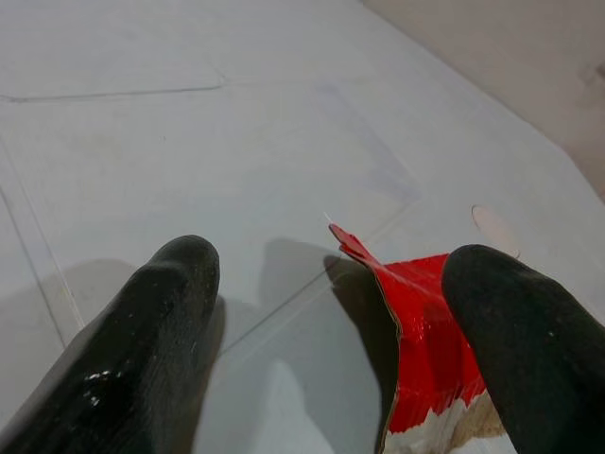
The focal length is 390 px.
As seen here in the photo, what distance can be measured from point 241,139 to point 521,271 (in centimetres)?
14.3

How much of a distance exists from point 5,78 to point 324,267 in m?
0.138

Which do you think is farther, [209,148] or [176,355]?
[209,148]

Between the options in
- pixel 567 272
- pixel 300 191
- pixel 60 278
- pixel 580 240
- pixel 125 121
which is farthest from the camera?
pixel 580 240

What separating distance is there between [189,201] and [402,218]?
0.408ft

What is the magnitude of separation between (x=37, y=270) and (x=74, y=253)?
0.42 inches

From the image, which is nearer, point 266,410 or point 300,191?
point 266,410

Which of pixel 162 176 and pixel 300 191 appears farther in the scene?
pixel 300 191

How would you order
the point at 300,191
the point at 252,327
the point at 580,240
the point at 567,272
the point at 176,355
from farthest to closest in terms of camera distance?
the point at 580,240 > the point at 567,272 > the point at 300,191 > the point at 252,327 > the point at 176,355

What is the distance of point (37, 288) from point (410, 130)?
281 mm

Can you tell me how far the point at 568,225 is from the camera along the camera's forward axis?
394 mm

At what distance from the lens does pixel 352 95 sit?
0.963 feet

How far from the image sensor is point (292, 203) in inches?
6.95

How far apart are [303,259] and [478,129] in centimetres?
36.1

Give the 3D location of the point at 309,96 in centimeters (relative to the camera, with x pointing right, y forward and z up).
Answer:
(0.2, 25.5, 8.7)

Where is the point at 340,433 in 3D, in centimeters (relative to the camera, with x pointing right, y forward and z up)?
(1.0, 11.7, -6.3)

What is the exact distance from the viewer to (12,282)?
0.325ft

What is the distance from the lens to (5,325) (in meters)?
0.092

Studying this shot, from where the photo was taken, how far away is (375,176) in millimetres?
235

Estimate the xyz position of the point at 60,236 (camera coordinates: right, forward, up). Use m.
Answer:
(-0.073, 0.113, -0.003)

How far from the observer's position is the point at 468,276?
91mm

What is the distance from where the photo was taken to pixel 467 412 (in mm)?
126

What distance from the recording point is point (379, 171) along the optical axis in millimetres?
240
